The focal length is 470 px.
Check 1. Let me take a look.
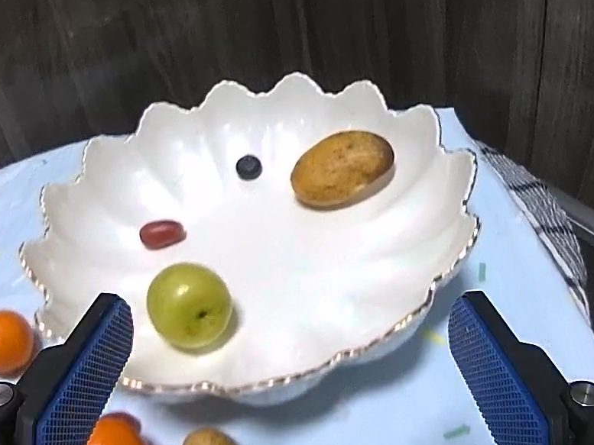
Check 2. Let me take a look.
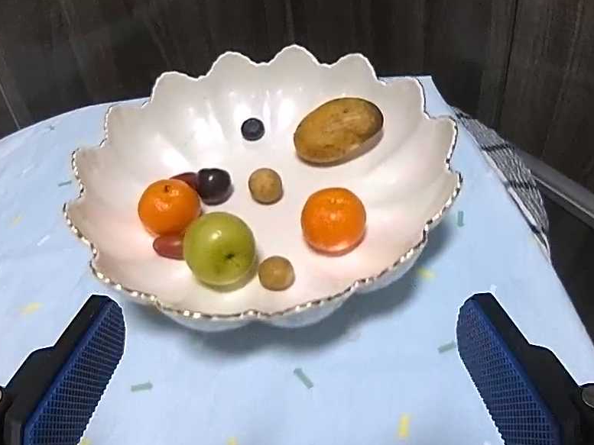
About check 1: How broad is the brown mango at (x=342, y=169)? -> A grasp on the brown mango at (x=342, y=169) requires a jaw opening of about 5.3 cm.
